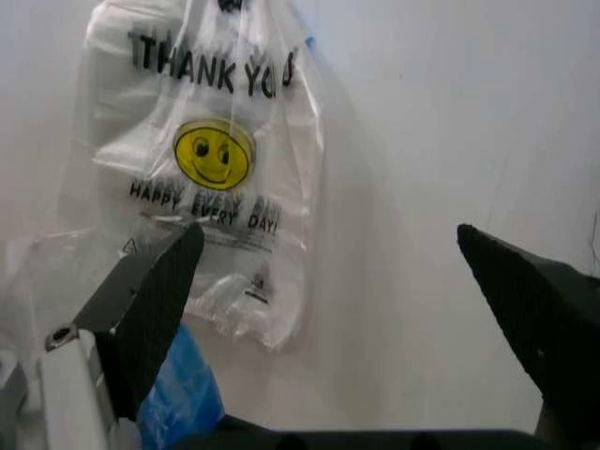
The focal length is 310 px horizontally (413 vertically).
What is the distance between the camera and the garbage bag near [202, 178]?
approximately 41.1 cm
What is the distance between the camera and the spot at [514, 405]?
approximately 42.9 cm
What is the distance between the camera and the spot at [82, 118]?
approximately 39.9 cm
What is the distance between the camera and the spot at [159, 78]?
approximately 40.4 cm
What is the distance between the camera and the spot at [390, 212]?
approximately 42.1 cm
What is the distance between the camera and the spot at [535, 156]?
approximately 38.6 cm
